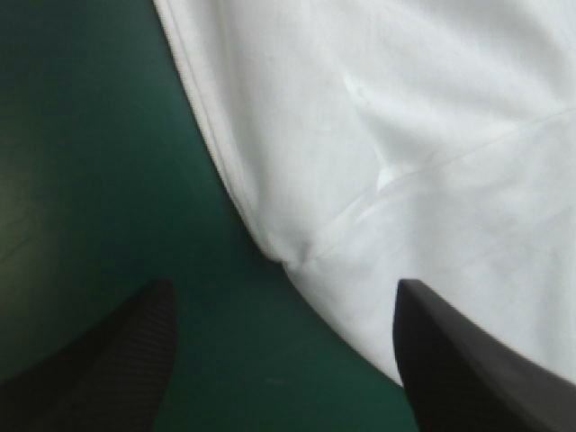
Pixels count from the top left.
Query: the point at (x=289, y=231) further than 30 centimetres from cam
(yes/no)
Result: No.
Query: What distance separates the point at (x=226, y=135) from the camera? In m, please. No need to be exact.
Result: 0.16 metres.
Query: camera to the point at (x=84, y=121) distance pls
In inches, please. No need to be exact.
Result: 6 inches.
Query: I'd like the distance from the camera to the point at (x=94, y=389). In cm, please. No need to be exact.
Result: 7 centimetres.
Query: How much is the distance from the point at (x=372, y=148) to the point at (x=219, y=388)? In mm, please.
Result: 112 millimetres.
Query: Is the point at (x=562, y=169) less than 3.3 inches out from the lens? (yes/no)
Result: No.
